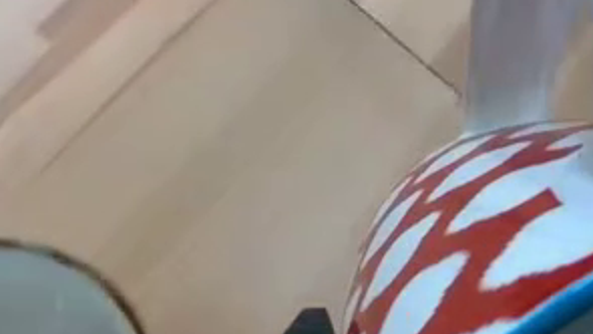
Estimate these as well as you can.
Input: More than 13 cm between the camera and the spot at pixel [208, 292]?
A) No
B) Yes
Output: B
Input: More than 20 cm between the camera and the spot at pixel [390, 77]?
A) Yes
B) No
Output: A
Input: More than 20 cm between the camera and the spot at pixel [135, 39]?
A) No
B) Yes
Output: B
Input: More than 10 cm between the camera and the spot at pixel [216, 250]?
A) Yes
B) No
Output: A
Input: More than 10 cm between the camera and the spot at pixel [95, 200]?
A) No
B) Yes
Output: B
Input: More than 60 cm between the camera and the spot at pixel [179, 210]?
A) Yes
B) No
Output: B
